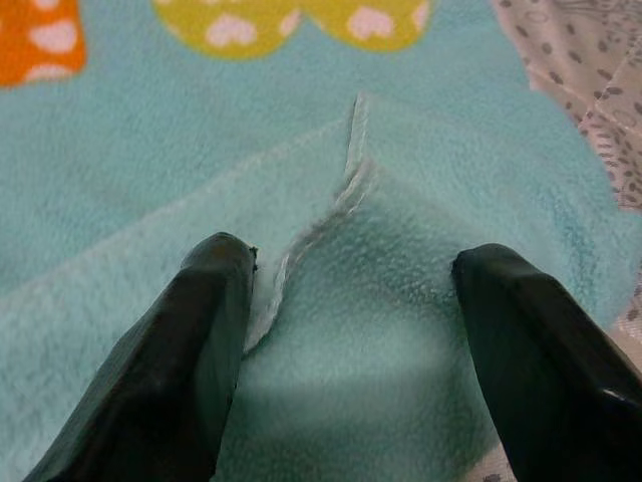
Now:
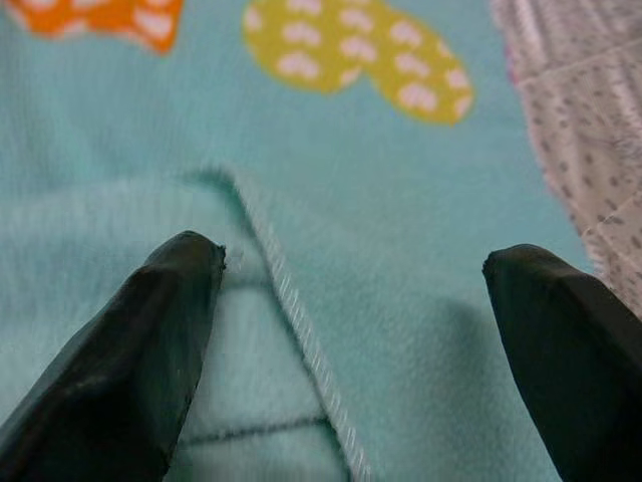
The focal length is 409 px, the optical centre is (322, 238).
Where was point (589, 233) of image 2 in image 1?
[588, 117]
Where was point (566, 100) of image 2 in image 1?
out of view
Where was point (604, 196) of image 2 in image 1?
[596, 67]
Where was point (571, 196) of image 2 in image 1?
[561, 81]
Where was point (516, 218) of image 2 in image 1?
[510, 129]
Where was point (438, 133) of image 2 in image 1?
[403, 57]
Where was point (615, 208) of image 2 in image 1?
[610, 77]
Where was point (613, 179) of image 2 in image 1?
[601, 43]
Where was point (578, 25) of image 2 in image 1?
out of view
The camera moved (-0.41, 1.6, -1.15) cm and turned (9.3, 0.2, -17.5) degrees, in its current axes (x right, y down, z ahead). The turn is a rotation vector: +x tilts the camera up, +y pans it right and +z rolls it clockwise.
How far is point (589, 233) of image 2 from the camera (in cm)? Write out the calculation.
Same point in image 1: (588, 117)
Lens distortion: small
Corrected for the turn = (588, 117) rotated by (-9.3, -0.2, 17.5) degrees = (595, 268)
Shift in y = 268 − 233 = 35 px
Pixels from centre = 268 − 238 = 30 px
Depth = (focal length × move down − pixels from centre × move ahead) / shift = (409 × 1.6 − 30 × (-1.15)) / 35 = (654.4 − (-34.5)) / 35 = 688.9 / 35 = 19.7 cm
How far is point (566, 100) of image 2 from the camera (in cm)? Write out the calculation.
Same point in image 1: out of view, so can't triangulate
Estimated depth ≈ 26.8 cm
